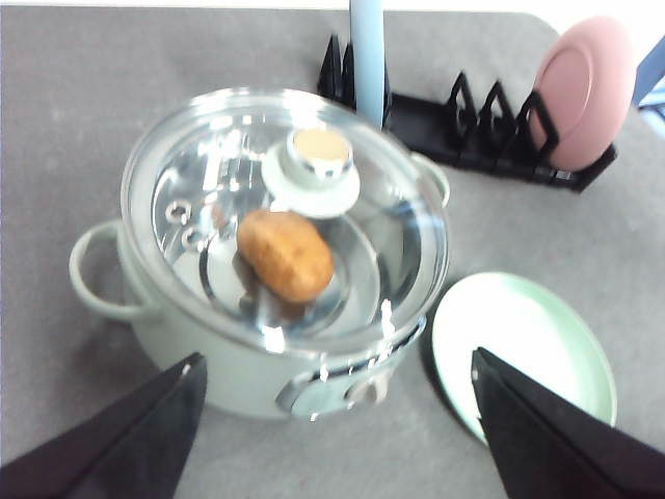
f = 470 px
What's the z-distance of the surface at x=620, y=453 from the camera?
7.8 centimetres.

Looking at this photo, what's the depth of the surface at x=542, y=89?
68.6 centimetres.

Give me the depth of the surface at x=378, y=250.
46.2 centimetres.

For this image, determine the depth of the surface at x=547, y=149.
66.0 centimetres.

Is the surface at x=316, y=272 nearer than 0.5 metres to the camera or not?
Yep.

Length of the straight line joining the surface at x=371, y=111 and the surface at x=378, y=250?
17.3 centimetres.

